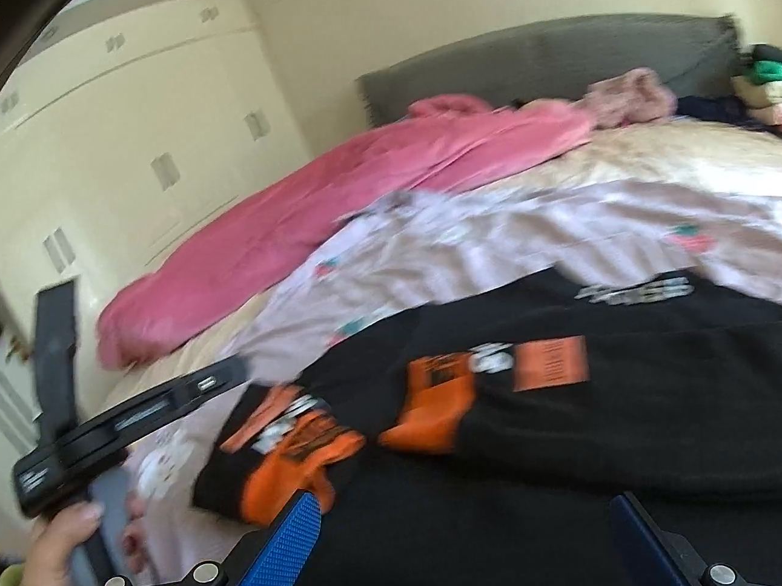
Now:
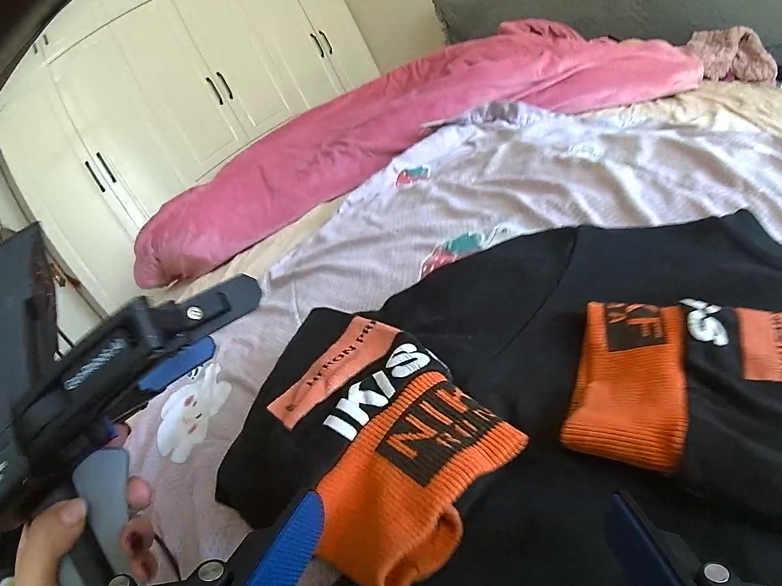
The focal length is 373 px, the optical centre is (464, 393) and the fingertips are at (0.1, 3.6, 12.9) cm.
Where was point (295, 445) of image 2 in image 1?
[236, 463]
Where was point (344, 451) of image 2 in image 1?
[262, 461]
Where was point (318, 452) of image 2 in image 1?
[249, 463]
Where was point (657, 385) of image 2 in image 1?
[447, 404]
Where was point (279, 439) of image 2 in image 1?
[227, 462]
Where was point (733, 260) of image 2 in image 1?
[533, 307]
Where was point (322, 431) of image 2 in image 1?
[251, 450]
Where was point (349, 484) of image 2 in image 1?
[262, 479]
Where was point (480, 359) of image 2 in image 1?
[344, 403]
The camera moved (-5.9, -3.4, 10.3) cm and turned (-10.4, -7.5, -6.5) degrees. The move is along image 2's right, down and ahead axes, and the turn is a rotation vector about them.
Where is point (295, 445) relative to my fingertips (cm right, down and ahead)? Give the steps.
In image 1: (236, 463)
Lens distortion: too large to triangulate
Estimated depth ≈ 14.9 cm
Right of the camera ≈ -7.3 cm
Down from the camera ≈ 2.3 cm
From the fingertips = (right, down, depth) - fingertips = (-7.3, 2.3, 14.9) - (0.1, 3.6, 12.9) = (-7.4, -1.3, 2.0) cm
Between the fingers? no
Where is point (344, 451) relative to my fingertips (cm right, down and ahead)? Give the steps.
In image 1: (262, 461)
Lens distortion: too large to triangulate
Estimated depth ≈ 14.0 cm
Right of the camera ≈ -4.7 cm
Down from the camera ≈ 2.3 cm
From the fingertips = (right, down, depth) - fingertips = (-4.7, 2.3, 14.0) - (0.1, 3.6, 12.9) = (-4.8, -1.3, 1.1) cm
Between the fingers? maybe
